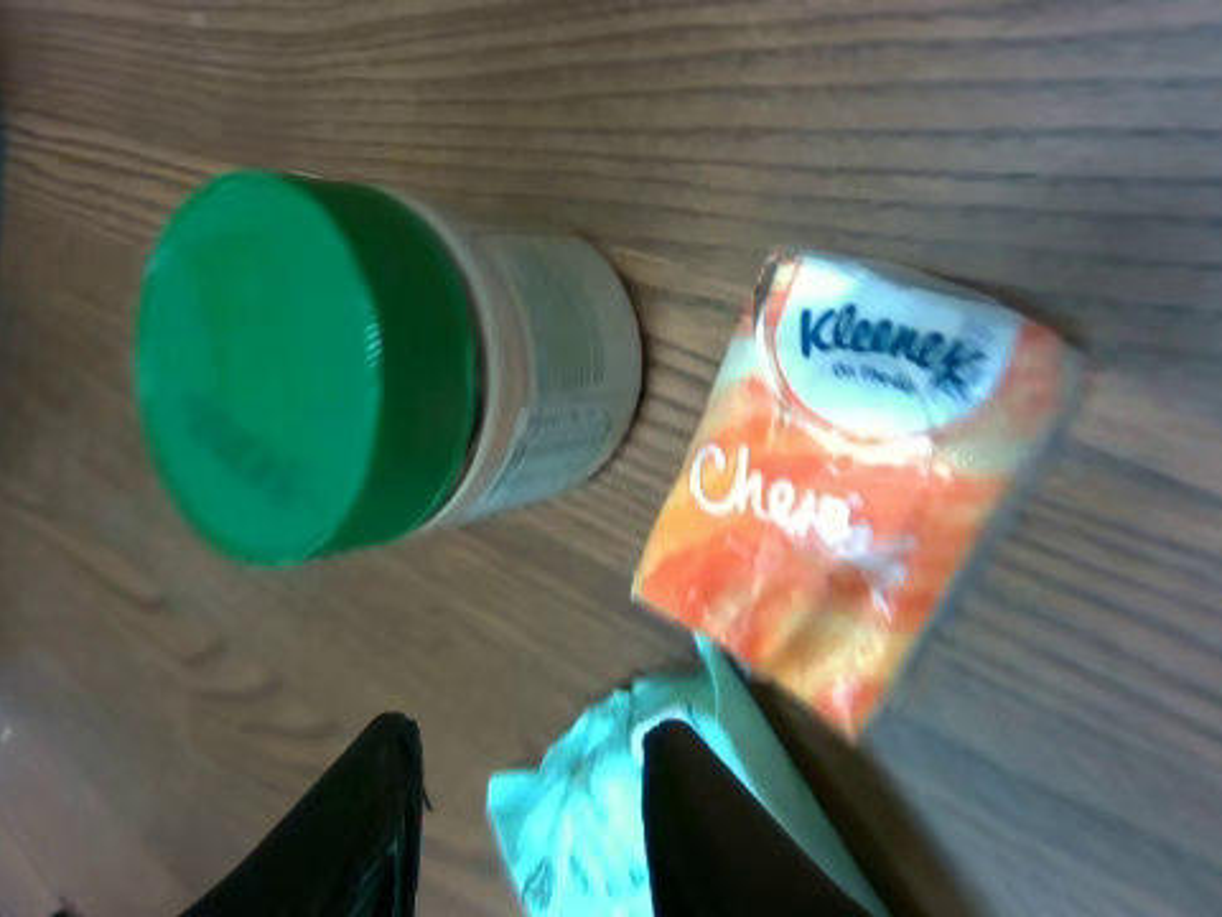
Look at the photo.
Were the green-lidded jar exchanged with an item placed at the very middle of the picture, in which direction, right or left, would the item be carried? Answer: left
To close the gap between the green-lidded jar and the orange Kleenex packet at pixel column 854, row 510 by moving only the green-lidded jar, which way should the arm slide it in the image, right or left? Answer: right
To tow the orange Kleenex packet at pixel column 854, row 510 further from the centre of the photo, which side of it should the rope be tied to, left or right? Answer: right
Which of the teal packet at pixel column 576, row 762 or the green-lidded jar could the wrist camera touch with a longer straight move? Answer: the teal packet
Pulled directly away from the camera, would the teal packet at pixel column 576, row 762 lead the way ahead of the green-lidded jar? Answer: yes
